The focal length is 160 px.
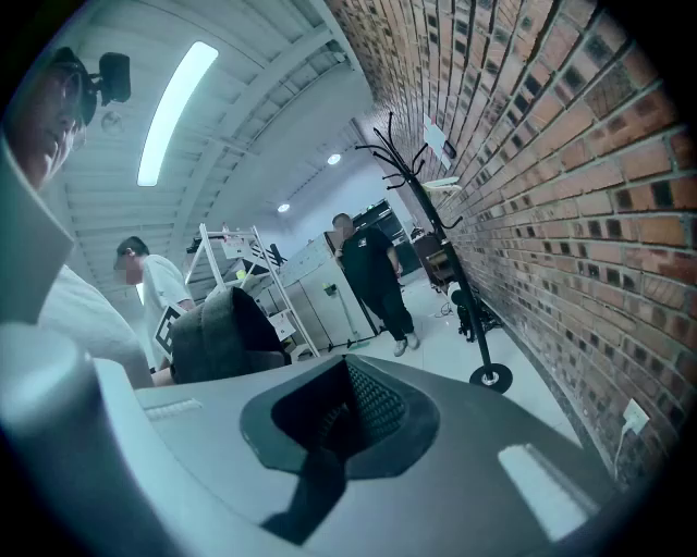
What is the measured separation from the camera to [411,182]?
76.2cm

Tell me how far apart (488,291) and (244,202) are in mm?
3344

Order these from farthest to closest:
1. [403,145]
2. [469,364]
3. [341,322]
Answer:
1. [341,322]
2. [403,145]
3. [469,364]

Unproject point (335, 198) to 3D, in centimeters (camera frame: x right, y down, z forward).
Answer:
(-52.0, -307.6, 613.7)

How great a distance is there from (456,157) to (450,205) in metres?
0.652

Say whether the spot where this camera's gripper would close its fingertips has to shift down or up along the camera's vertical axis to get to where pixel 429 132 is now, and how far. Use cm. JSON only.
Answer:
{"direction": "up", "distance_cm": 96.2}

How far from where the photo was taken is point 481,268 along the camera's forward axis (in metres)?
1.235

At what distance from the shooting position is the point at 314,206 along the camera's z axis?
20.970ft

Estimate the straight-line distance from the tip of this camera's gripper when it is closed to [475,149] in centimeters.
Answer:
91.9

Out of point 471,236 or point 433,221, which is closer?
point 433,221

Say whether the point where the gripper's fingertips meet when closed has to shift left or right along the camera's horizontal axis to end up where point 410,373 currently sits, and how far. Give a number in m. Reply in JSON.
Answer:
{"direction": "right", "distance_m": 0.040}

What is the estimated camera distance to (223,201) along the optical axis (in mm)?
1958

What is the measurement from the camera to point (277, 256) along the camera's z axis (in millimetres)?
5393

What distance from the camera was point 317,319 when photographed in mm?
2865

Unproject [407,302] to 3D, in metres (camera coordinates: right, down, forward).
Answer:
(1.221, 0.557, 3.292)

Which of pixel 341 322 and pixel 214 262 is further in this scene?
pixel 341 322

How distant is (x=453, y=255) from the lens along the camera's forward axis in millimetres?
760

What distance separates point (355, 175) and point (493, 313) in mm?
6332

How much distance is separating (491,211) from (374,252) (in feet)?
3.602

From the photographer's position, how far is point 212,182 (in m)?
1.566

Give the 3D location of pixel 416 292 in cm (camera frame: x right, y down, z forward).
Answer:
(157.5, 37.1, 367.7)

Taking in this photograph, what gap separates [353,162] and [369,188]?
1.315 meters

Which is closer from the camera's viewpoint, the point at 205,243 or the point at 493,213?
the point at 493,213

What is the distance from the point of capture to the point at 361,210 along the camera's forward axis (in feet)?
19.568

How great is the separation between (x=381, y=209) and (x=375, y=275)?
16.284 feet

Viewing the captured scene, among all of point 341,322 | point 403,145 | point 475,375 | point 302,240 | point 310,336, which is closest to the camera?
point 475,375

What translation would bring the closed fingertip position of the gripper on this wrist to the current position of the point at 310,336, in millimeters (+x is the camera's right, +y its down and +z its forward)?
(-731, 1118, 2925)
